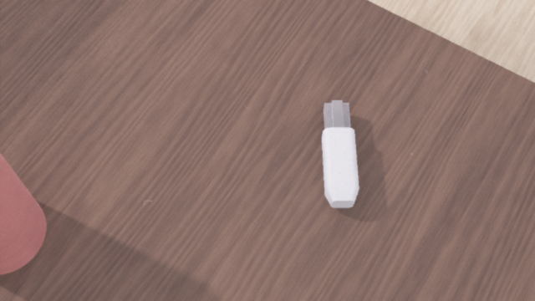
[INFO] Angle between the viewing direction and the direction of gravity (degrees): 27°
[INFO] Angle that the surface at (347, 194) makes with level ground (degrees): 20°
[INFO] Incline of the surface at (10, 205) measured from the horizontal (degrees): 90°
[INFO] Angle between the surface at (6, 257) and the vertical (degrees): 0°
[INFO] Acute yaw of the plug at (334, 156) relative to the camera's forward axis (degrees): 2°
